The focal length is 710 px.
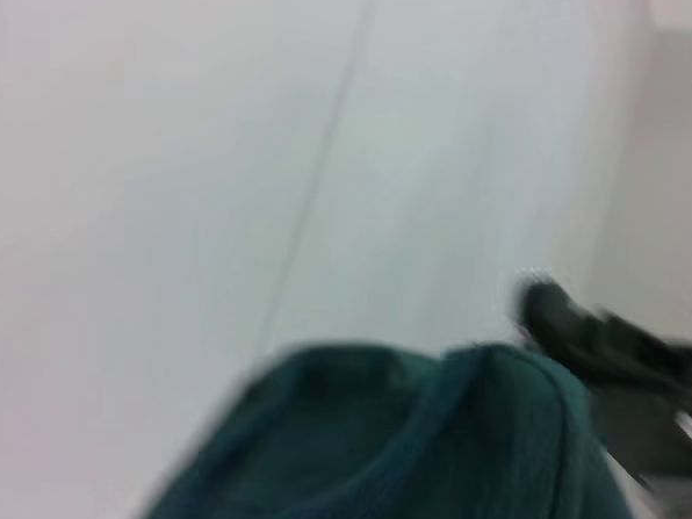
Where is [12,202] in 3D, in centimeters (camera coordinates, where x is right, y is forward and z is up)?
(-21.7, 46.2, 3.7)

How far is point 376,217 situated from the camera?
0.83 meters

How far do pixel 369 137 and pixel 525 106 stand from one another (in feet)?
1.46

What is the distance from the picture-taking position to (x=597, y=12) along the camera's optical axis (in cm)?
133.6

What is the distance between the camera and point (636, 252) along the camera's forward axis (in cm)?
166.0

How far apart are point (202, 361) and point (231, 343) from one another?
0.120 feet

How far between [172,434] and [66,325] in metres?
0.16

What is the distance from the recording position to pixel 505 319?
123.7 cm

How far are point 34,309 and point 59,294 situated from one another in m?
0.02

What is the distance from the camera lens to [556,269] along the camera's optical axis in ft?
4.66

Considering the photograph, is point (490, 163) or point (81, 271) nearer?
point (81, 271)

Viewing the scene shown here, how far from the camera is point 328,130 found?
0.72 metres

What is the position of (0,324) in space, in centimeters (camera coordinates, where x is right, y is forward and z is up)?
(-22.9, 47.0, -4.3)

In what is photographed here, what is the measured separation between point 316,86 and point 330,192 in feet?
0.36

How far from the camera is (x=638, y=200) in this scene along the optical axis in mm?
1697

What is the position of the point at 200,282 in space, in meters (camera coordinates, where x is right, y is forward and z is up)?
(-0.126, 0.612, -0.020)

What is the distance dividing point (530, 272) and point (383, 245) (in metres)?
0.53

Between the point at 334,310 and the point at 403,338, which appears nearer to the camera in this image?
the point at 334,310

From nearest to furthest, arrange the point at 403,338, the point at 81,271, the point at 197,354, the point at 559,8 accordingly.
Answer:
1. the point at 81,271
2. the point at 197,354
3. the point at 403,338
4. the point at 559,8

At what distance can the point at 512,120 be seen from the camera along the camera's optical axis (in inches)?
43.36

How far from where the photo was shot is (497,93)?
1.04 meters

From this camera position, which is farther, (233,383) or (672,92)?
(672,92)

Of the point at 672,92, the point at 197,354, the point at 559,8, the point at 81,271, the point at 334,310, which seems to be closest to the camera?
the point at 81,271
